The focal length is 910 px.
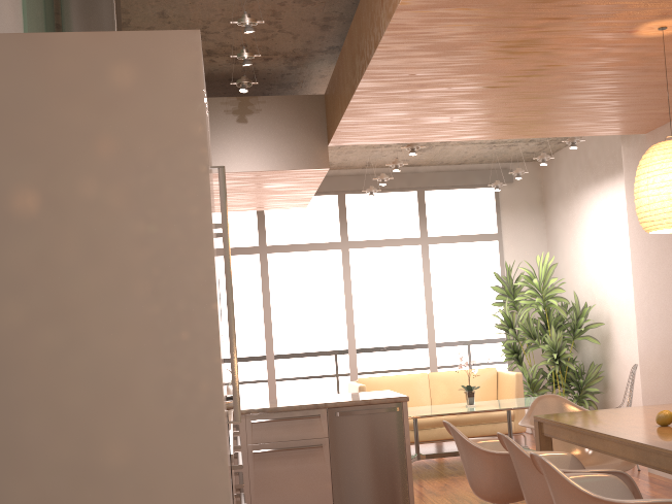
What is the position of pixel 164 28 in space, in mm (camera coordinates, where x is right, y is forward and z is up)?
(-1100, 5983, 1435)

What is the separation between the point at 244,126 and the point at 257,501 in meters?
2.77

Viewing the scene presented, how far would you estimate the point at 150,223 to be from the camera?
2628 millimetres

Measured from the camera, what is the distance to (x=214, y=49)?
6479mm

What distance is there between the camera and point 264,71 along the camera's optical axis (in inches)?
278

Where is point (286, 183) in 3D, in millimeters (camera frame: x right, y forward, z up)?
(-410, 7577, 559)

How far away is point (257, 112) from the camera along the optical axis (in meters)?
6.97

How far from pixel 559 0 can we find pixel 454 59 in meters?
0.90

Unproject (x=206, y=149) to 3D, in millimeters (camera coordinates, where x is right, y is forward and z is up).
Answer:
(-373, 2665, 294)

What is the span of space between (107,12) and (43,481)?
266 cm

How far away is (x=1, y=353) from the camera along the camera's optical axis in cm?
255

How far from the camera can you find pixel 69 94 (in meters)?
2.64

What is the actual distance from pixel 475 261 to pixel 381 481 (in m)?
5.87

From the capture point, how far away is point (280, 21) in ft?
19.6

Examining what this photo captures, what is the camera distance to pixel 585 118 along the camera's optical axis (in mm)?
6587

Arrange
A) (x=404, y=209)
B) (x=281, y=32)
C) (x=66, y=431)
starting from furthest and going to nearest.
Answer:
(x=404, y=209) > (x=281, y=32) > (x=66, y=431)

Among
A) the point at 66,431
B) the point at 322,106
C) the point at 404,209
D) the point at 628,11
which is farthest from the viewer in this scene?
the point at 404,209

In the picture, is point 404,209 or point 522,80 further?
point 404,209

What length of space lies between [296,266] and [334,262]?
48 centimetres

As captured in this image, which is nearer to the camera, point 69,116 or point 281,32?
point 69,116

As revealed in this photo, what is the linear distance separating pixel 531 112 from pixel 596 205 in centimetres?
412

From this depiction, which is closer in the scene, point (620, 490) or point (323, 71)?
point (620, 490)

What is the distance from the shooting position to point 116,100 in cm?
265
